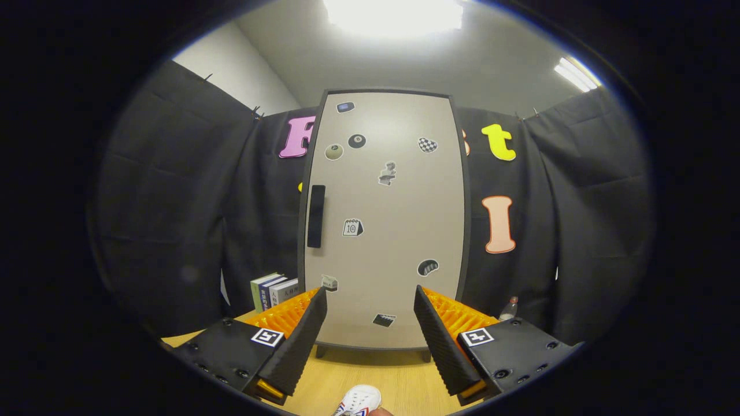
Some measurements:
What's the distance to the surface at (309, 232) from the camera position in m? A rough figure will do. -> 0.40
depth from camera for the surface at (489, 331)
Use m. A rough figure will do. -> 0.06
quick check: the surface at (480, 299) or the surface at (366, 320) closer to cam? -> surface at (366, 320)
